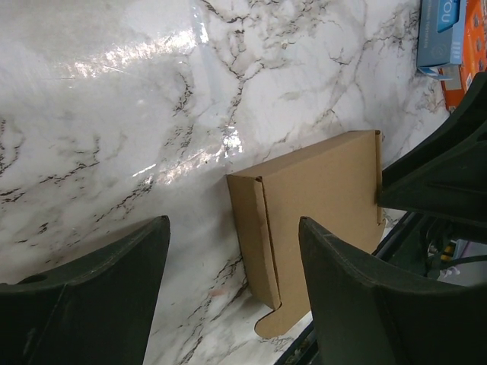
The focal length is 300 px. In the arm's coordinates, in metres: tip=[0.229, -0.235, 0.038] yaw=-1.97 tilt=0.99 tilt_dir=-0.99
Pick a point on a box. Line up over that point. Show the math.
Box: at (442, 22)
Spot straight below the gripper: (204, 215)
Error right in the picture: about 0.274 m
Error up in the picture: about 0.168 m
Picture right, in the arm's axes = (cos(yaw), sin(yaw)) = (cos(-1.97), sin(-1.97)) = (-0.389, -0.921)
Picture up, in the arm's axes = (-sin(yaw), cos(yaw)) = (0.921, -0.389)
Move = error right * picture right + error up * picture up = 0.274 * (-0.389, -0.921) + 0.168 * (0.921, -0.389) = (0.048, -0.318) m
Goal = tip + move = (0.229, -0.235) + (0.048, -0.318) = (0.277, -0.553) m
Distance to move = sqrt(0.048^2 + (-0.318)^2) = 0.322 m
Lined up before moving (within 0.02 m)? 0.322 >= 0.02, so no
